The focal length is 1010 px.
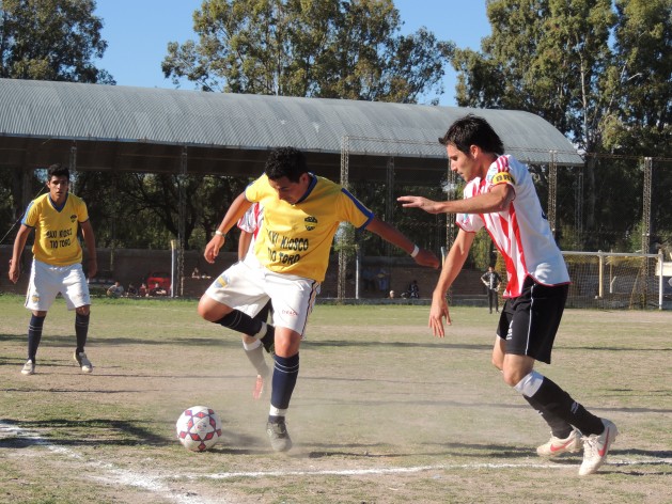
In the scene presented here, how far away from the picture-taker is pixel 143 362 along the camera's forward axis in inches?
480

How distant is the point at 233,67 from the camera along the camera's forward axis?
57784mm

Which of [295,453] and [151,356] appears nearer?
[295,453]

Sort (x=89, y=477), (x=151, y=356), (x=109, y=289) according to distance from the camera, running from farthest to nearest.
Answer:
1. (x=109, y=289)
2. (x=151, y=356)
3. (x=89, y=477)

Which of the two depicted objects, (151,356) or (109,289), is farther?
(109,289)

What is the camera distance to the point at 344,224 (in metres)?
36.8

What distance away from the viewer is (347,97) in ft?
188

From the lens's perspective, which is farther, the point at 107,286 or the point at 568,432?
the point at 107,286

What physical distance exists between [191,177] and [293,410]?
48449 millimetres

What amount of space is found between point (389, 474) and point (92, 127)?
113ft

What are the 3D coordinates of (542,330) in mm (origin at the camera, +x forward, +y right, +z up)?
(5925, 1205, -459)

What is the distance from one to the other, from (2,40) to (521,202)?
56609 mm

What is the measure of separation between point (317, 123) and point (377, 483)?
37.3 metres

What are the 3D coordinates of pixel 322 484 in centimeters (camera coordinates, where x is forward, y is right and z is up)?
(539, -7, -123)

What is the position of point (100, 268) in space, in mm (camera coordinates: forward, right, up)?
(43162, -9999, -704)

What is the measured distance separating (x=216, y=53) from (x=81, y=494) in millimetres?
55294

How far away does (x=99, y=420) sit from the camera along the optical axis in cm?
749

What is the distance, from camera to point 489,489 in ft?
17.5

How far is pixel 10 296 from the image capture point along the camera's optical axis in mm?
34131

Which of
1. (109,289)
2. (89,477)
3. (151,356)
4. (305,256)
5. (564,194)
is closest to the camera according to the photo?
(89,477)

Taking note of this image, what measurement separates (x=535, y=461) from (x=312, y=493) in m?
1.70

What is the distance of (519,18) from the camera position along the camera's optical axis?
2190 inches

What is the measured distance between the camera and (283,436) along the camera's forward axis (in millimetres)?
6387
